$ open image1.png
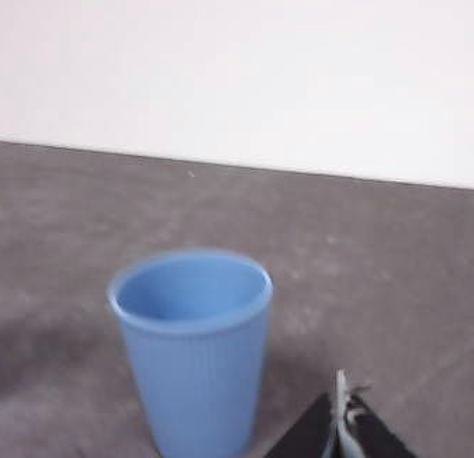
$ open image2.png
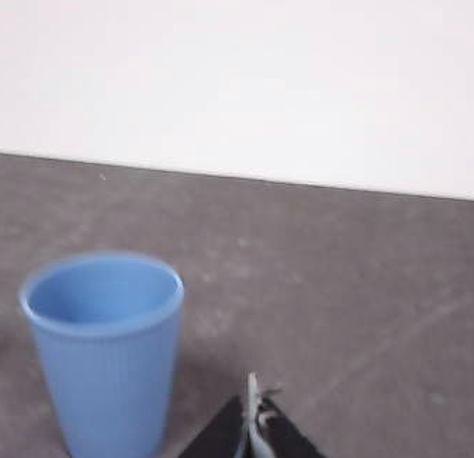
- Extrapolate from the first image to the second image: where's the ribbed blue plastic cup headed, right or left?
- left
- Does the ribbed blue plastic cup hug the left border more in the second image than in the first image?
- yes
